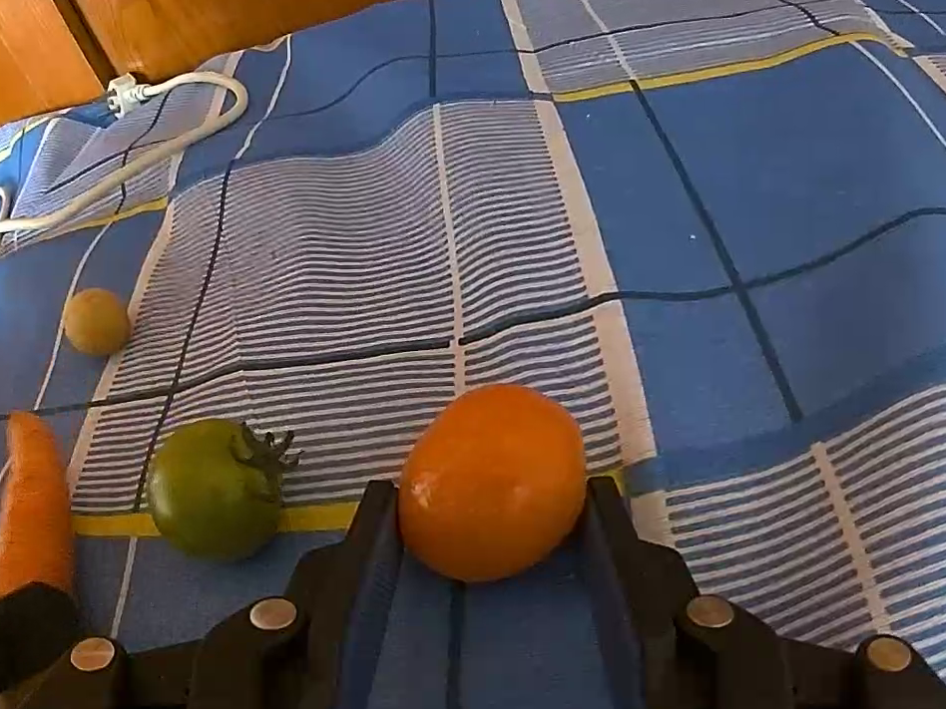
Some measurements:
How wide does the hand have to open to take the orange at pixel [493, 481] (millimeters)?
33
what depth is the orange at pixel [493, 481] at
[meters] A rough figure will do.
0.10
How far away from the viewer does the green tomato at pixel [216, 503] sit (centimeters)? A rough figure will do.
12
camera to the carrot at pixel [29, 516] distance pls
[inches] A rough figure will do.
5
